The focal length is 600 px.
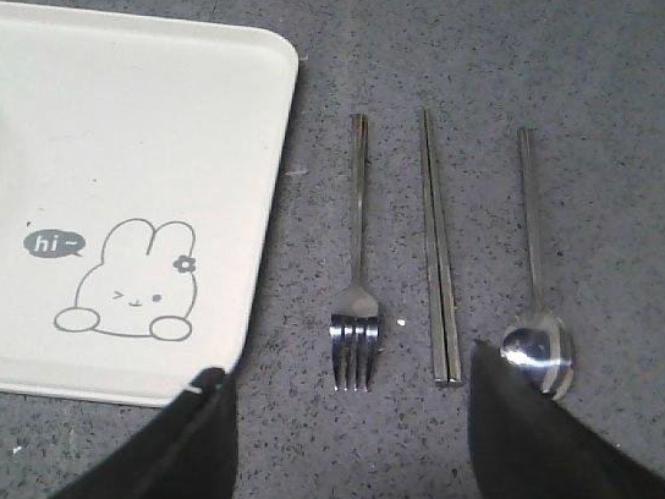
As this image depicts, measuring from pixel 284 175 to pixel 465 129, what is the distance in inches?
4.85

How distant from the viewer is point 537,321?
31.3cm

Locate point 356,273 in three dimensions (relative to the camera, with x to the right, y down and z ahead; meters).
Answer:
(0.013, 0.013, 0.321)

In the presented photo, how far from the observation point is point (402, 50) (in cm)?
42.9

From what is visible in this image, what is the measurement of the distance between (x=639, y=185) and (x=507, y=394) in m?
0.321

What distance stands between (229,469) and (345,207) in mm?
253

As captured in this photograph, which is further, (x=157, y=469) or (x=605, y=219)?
(x=605, y=219)

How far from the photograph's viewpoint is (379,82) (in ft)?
1.347

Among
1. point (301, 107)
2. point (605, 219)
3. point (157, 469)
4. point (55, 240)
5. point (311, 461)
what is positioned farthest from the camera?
point (301, 107)

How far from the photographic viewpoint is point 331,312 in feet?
1.014

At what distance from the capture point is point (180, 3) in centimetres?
45.0

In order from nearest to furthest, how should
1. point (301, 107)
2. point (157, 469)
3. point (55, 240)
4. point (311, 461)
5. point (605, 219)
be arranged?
point (157, 469) < point (311, 461) < point (55, 240) < point (605, 219) < point (301, 107)

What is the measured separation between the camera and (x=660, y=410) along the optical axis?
29.0 cm

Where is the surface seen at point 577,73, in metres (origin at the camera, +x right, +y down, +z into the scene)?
(0.172, -0.123, 0.422)

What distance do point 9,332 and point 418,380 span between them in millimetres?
202

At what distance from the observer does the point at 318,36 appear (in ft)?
1.428

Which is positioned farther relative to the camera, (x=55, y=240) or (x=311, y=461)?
(x=55, y=240)

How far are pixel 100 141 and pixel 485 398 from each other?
1.073 feet

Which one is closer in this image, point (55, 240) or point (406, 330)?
point (406, 330)

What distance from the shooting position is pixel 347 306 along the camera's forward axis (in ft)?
1.017

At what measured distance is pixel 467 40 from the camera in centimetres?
43.8

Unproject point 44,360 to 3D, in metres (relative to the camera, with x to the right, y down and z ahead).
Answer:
(-0.138, 0.053, 0.294)

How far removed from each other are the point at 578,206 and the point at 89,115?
0.305m
